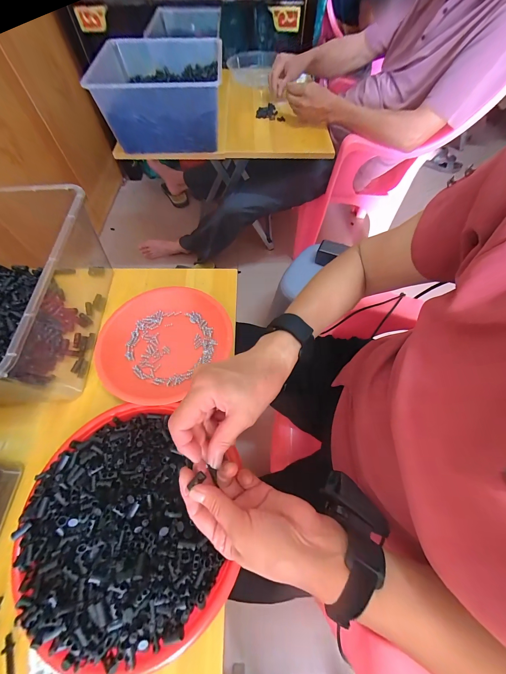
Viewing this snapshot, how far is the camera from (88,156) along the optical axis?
3.615 ft

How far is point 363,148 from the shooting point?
2.390 ft

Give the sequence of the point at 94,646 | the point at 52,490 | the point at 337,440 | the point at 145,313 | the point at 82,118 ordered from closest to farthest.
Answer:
the point at 94,646, the point at 52,490, the point at 337,440, the point at 145,313, the point at 82,118

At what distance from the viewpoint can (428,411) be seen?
0.22m

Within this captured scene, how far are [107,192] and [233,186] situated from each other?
2.512ft

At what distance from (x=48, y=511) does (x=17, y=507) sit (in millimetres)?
89

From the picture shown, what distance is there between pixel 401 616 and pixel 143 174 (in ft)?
6.23

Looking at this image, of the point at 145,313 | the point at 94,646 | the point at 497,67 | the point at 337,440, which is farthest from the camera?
the point at 497,67

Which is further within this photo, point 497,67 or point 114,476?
point 497,67

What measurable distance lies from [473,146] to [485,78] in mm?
1695

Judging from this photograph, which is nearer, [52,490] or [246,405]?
[246,405]

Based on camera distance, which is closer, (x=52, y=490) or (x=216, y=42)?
(x=52, y=490)

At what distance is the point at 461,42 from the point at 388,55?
0.905 feet

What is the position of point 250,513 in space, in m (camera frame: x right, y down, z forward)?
(-0.002, 0.155, 0.219)

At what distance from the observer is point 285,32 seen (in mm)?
1045

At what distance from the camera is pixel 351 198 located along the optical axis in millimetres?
931

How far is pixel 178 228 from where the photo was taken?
59.48 inches

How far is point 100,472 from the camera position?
0.28 metres

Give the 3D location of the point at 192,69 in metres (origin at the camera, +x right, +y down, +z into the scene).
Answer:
(-0.165, -0.726, 0.678)

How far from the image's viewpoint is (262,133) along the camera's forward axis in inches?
32.13

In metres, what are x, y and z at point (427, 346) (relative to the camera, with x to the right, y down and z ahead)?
(0.167, 0.009, 0.239)

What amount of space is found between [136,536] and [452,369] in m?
0.34

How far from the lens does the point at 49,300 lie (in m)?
0.42
